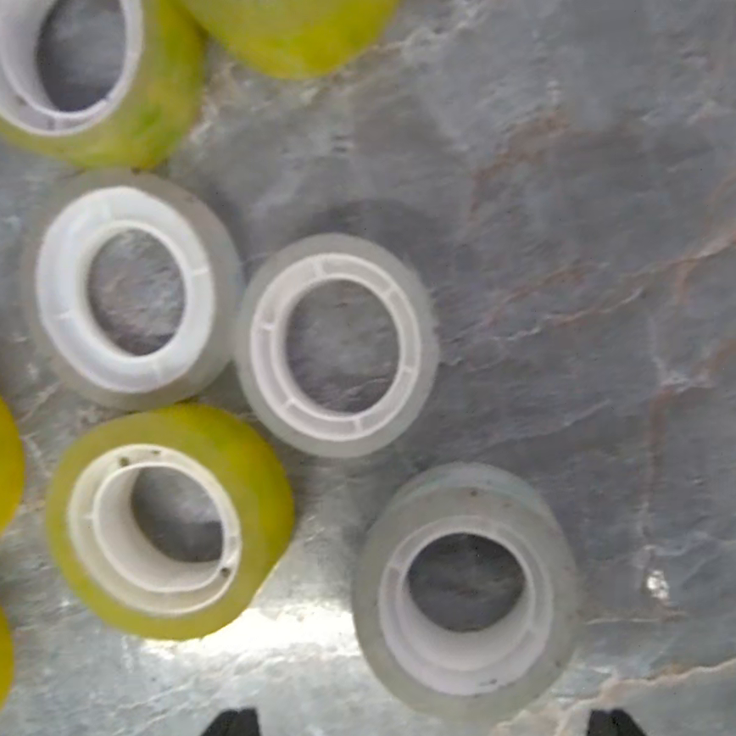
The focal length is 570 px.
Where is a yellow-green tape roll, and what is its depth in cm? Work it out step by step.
Position in the image: (160, 598)
Opposite edges: (68, 451), (264, 580)
Apparent size = sqrt((264 - 68)^2 + (580 - 451)^2) = 235 px
Actual size ≈ 4.7 cm
Depth = focal length * actual size / apparent size = 570 * 4.7 / 235 = 11.4 cm
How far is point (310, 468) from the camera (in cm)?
13.3
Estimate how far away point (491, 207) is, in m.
0.120
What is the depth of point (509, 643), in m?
0.124
